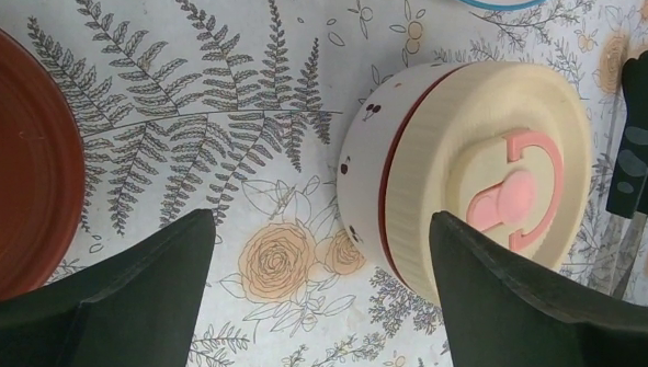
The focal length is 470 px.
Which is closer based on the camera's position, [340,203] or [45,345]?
[45,345]

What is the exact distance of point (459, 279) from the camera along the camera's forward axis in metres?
0.12

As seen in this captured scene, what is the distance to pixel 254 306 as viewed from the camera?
0.23 m

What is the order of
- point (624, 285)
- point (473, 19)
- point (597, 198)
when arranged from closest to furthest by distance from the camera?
point (473, 19)
point (597, 198)
point (624, 285)

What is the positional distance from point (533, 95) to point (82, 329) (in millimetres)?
192

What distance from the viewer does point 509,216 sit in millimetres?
205

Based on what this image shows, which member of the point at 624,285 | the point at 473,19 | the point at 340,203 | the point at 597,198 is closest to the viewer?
the point at 340,203

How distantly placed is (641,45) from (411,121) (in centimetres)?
27.9

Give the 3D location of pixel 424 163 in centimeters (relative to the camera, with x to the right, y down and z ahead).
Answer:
(3.8, -0.8, 17.7)

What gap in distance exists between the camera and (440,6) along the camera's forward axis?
0.24m

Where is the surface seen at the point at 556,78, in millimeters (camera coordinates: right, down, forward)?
(102, -46, 203)

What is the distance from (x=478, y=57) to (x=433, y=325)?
0.17 m

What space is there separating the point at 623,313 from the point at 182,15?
168 millimetres

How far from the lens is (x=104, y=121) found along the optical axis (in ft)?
0.57

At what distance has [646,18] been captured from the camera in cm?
34.7

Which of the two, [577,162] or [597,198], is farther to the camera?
[597,198]

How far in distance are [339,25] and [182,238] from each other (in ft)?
0.44

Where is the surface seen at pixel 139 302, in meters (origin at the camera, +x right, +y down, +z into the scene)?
(-0.036, 0.023, 0.094)

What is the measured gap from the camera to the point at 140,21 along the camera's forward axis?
0.17m

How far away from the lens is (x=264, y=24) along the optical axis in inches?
7.69

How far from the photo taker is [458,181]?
0.18 meters

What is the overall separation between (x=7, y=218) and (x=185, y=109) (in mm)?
71

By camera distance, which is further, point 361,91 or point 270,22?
point 361,91
